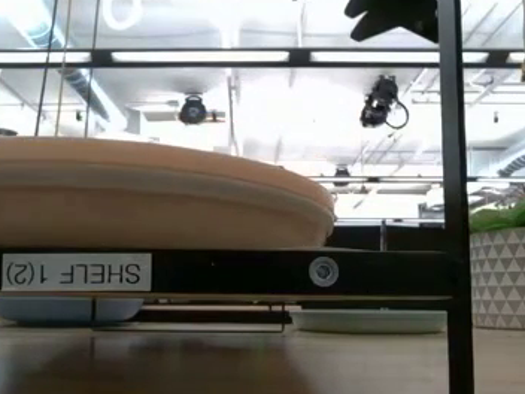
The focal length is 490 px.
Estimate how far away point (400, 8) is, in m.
0.43
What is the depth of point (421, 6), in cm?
43.2
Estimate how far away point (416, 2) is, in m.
0.43
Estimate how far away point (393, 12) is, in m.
0.44
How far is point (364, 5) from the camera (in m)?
0.41
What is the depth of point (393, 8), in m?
0.44
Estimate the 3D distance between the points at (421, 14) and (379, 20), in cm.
3.9
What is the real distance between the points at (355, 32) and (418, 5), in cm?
5.8
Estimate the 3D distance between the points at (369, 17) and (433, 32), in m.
0.10
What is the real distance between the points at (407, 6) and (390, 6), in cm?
1.6
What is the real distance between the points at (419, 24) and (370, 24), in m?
0.09
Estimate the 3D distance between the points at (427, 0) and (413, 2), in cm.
1.1
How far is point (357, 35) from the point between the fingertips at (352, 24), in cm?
1.4
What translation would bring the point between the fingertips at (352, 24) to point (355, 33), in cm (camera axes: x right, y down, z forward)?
0.6, 0.2, 1.3
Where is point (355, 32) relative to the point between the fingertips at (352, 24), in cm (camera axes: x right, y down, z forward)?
0.6, 0.1, 1.3
